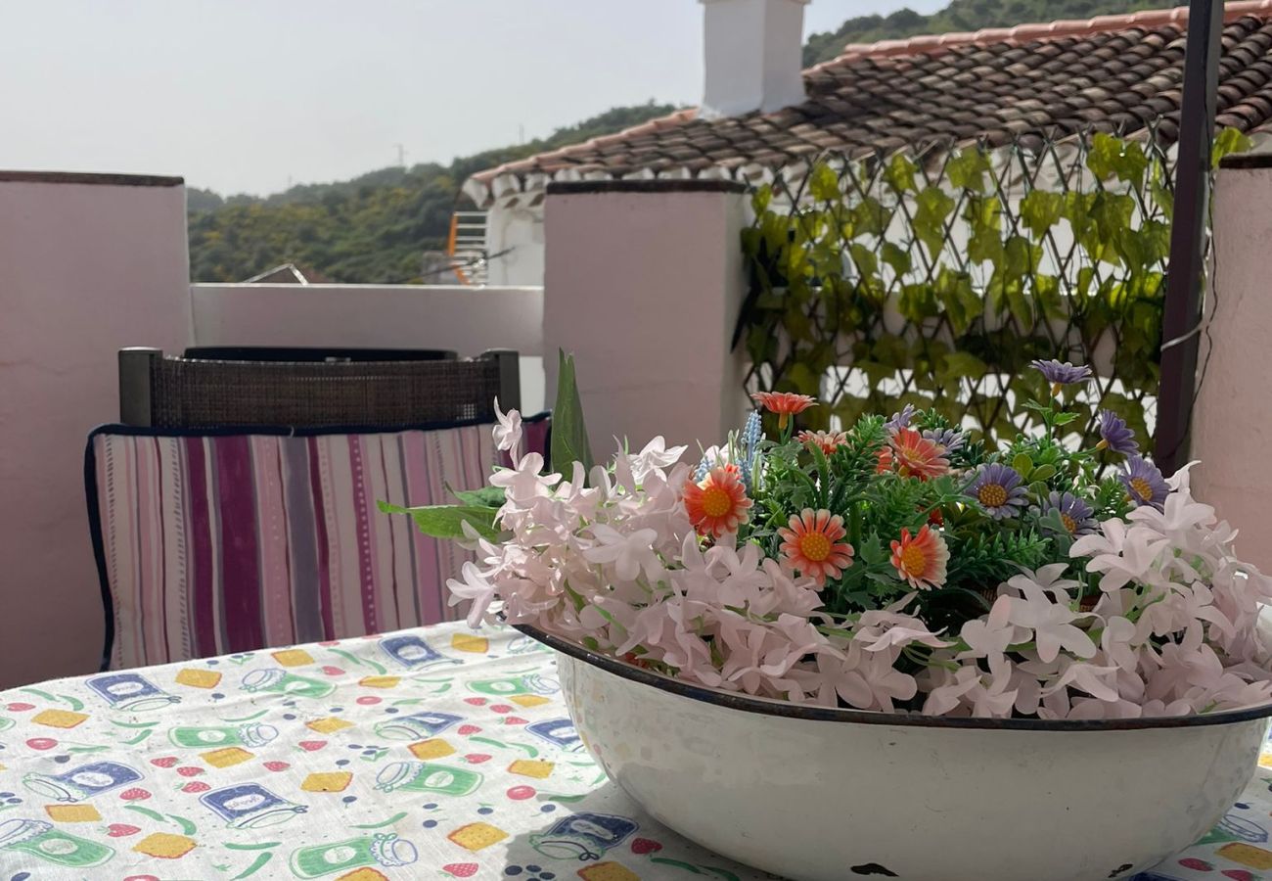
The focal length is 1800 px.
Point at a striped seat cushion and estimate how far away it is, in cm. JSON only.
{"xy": [272, 536], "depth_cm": 194.9}
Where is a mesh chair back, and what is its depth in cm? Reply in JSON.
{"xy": [310, 391], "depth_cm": 198.8}
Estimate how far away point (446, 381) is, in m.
2.030
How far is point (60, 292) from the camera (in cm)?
242.1
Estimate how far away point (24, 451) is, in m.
2.426
